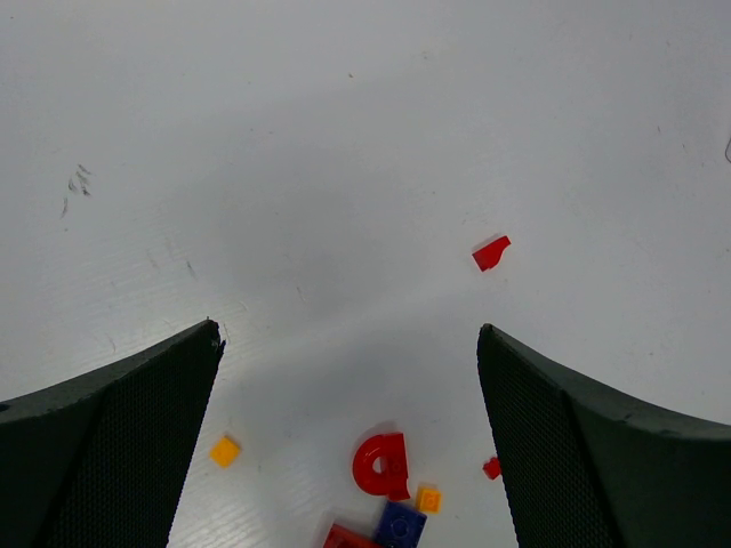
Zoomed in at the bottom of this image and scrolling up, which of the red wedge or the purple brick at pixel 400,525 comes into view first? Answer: The purple brick
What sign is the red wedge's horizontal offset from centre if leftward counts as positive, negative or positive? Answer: Negative
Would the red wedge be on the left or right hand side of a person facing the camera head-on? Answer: Left
